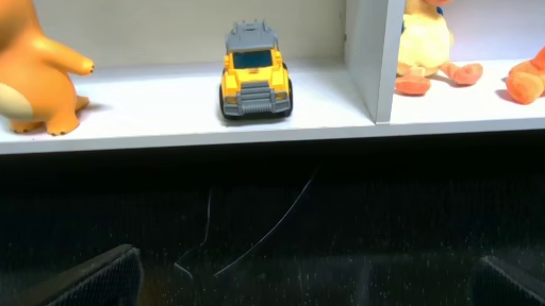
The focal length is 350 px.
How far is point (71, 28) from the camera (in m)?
0.424
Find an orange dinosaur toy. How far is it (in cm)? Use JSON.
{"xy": [27, 64], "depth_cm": 26.5}
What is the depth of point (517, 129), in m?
0.292
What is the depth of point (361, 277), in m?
0.275
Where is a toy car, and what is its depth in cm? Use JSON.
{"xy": [257, 91], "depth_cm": 27.5}
